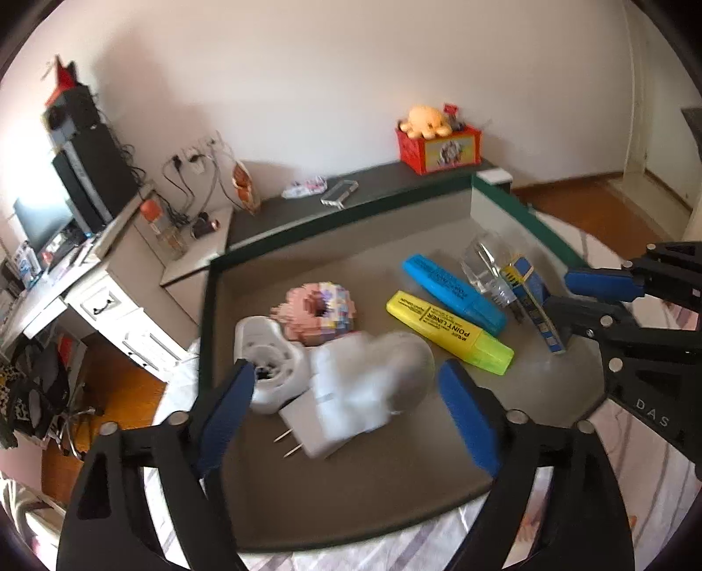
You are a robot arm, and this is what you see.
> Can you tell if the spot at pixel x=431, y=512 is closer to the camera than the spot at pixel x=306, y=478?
yes
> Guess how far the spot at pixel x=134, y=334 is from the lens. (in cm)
75.6
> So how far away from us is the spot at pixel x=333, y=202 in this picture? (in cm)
95.0
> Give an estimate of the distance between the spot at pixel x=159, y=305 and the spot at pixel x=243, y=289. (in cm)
79.7
